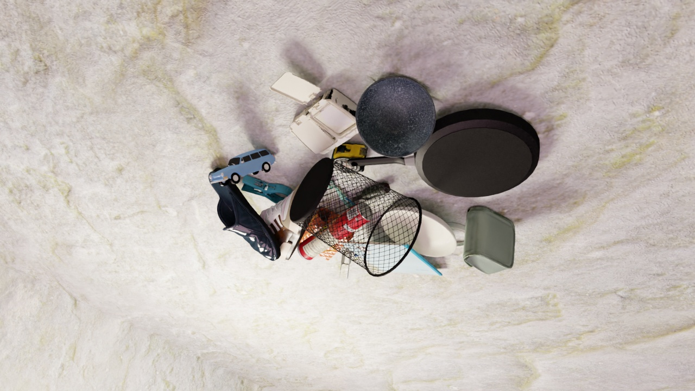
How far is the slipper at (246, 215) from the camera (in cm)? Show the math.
Edges: (212, 183), (273, 260)
Actual size parallel to the image plane ≈ 23.5 cm
Apparent size = √((273 - 212)² + (260 - 183)²) = 98 px
Focal length ≈ 500 px
Distance from the camera = focal length · actual size / apparent size = 500 · 23.5 / 98 = 119.9 cm
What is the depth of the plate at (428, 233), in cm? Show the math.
Edges: (384, 215), (456, 248)
Actual size parallel to the image plane ≈ 18.4 cm
Apparent size = √((456 - 384)² + (248 - 215)²) = 79 px
Distance from the camera = focal length · actual size / apparent size = 500 · 18.4 / 79 = 116.5 cm
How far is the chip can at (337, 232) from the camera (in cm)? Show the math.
Edges: (302, 257), (370, 208)
Actual size parallel to the image plane ≈ 20.0 cm
Apparent size = √((370 - 302)² + (257 - 208)²) = 84 px
Distance from the camera = focal length · actual size / apparent size = 500 · 20.0 / 84 = 119.0 cm
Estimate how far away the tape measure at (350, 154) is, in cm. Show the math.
Edges: (331, 155), (366, 155)
Actual size parallel to the image plane ≈ 7.1 cm
Apparent size = 366 - 331 = 35 px
Distance from the camera = focal length · actual size / apparent size = 500 · 7.1 / 35 = 101.4 cm
